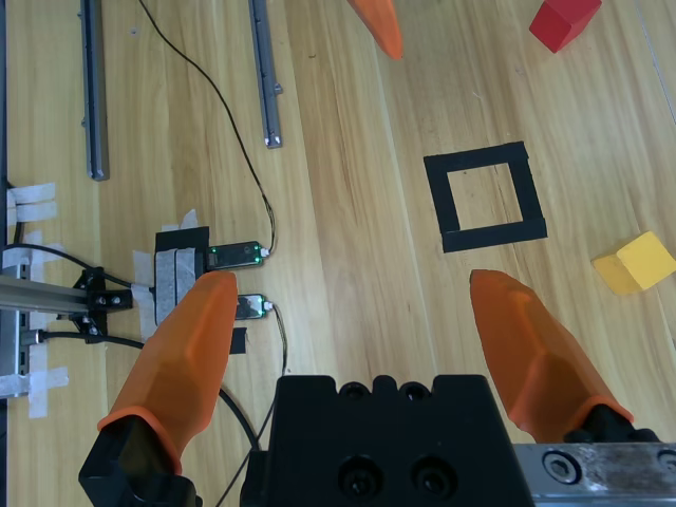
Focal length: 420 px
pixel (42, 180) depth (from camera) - 44.4 cm.
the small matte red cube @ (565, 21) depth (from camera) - 40.2 cm.
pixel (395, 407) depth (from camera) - 7.6 cm.
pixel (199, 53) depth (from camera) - 46.2 cm.
